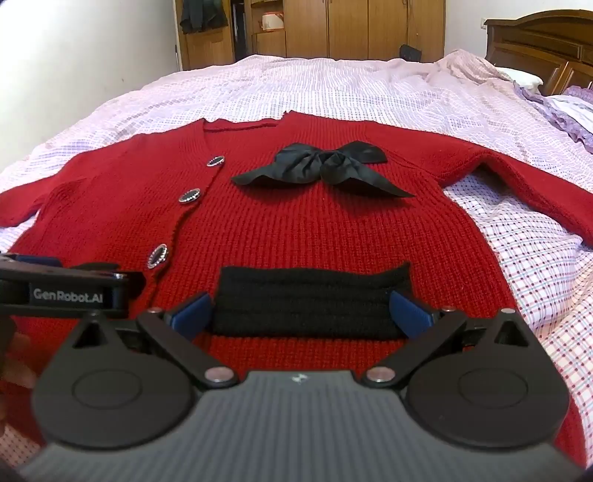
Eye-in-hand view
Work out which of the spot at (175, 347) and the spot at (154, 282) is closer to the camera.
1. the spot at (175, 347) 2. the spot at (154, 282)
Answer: 1. the spot at (175, 347)
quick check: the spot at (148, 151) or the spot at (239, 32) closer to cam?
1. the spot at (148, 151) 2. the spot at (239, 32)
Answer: 1. the spot at (148, 151)
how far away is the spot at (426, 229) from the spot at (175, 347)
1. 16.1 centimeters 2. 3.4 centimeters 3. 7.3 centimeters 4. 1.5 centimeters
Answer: 1. 16.1 centimeters
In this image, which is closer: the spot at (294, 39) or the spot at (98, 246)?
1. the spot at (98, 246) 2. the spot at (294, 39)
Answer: 1. the spot at (98, 246)
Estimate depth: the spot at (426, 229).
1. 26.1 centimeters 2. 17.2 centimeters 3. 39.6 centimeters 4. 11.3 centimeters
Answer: 2. 17.2 centimeters
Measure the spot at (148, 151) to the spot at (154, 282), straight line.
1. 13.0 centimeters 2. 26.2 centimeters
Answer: 2. 26.2 centimeters
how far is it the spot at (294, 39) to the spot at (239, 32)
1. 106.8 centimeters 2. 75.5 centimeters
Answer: 2. 75.5 centimeters
